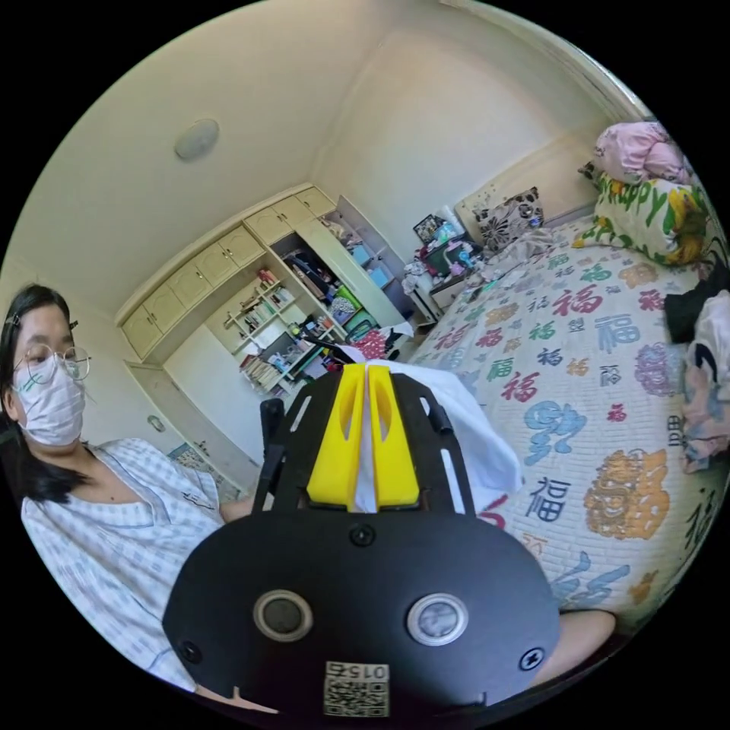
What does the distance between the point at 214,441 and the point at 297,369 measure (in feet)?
4.341

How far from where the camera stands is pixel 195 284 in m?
1.902

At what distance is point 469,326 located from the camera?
0.936 meters

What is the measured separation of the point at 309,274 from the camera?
2458 millimetres

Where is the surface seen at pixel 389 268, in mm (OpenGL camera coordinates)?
(389, 1477, -2916)

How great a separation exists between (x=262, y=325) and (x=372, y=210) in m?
2.069

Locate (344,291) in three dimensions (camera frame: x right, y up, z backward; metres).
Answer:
(-0.233, 1.001, -2.625)

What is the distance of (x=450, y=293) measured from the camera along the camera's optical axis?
1.861m

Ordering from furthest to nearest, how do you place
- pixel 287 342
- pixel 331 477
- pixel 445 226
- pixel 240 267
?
pixel 287 342, pixel 240 267, pixel 445 226, pixel 331 477

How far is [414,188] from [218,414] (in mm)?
3588

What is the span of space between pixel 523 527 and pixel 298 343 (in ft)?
8.300

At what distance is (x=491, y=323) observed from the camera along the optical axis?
2.736ft

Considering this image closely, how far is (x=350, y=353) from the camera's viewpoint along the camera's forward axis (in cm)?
150.8

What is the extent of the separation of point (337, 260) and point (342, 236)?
0.482 m

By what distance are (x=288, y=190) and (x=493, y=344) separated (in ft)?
10.461

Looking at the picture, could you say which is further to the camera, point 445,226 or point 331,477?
point 445,226

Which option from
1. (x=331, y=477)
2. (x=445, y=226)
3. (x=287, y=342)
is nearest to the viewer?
(x=331, y=477)

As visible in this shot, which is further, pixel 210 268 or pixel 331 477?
pixel 210 268

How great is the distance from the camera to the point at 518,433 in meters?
0.395

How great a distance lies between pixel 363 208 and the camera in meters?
2.359

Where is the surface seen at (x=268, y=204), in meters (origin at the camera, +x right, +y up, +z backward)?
(-1.233, 2.145, -2.124)

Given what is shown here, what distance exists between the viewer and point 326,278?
2.648 meters

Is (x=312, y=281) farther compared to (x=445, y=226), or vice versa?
(x=312, y=281)
